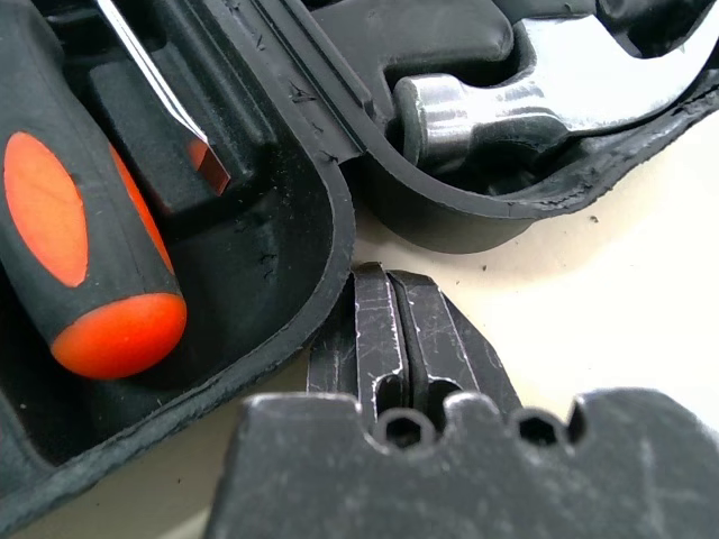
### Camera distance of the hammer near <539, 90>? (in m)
0.105 m

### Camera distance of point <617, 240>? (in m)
0.116 m

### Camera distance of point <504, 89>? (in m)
0.104 m

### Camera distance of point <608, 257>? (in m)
0.114 m

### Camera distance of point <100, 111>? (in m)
0.097 m

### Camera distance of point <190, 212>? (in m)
0.096 m

